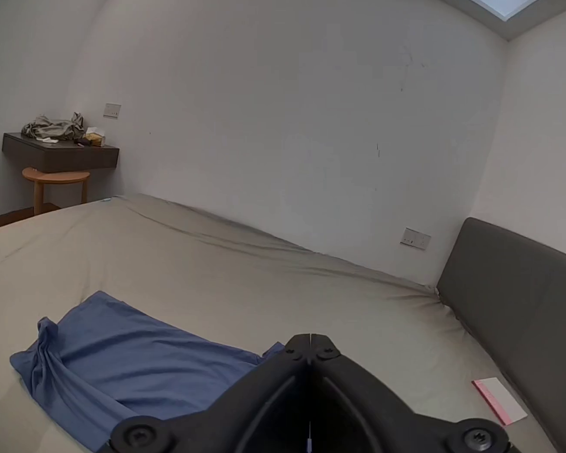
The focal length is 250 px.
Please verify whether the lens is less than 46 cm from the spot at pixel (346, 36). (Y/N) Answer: N
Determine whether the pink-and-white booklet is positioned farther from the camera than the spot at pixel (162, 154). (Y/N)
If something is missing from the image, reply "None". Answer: N
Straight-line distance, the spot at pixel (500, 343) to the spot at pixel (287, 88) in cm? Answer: roughly 159.1 cm
